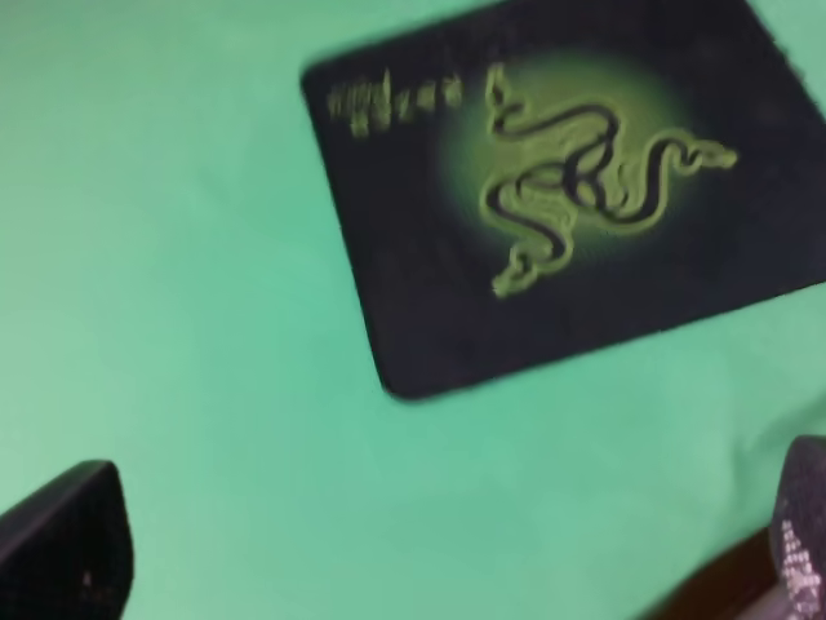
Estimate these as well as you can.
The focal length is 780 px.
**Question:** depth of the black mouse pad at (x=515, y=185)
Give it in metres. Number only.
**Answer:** 0.446

